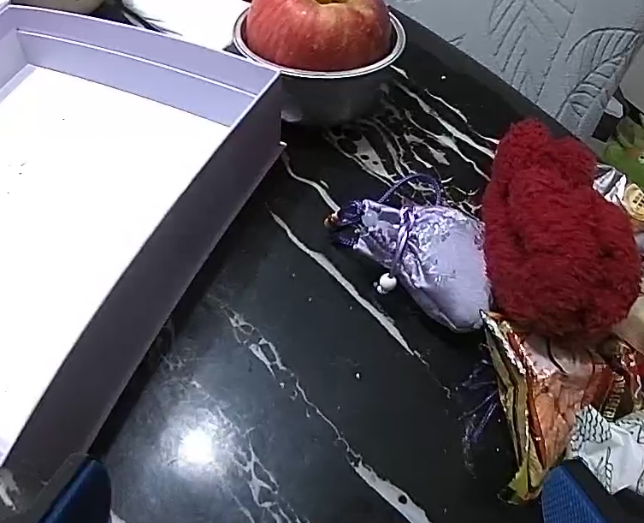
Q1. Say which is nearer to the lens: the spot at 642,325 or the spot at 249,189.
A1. the spot at 642,325

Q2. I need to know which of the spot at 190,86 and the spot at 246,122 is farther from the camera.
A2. the spot at 190,86

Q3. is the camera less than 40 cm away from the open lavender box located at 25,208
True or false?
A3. true

